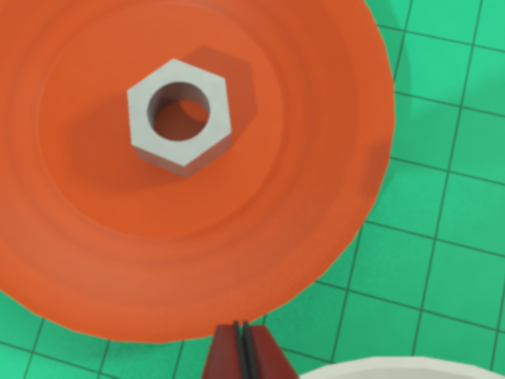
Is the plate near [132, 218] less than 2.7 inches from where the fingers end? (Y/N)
N
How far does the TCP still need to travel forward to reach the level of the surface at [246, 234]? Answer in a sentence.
The gripper's remaining advance to be level with the surface at [246, 234] is 8.5 centimetres.
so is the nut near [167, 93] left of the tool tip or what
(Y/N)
Y
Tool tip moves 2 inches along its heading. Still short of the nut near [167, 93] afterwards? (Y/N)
Y
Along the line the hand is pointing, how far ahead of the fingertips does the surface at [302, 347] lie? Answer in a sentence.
Looking down the gripper's axis, the fingertips are behind the surface at [302, 347] by 7.4 centimetres.
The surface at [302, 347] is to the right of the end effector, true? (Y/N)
Y
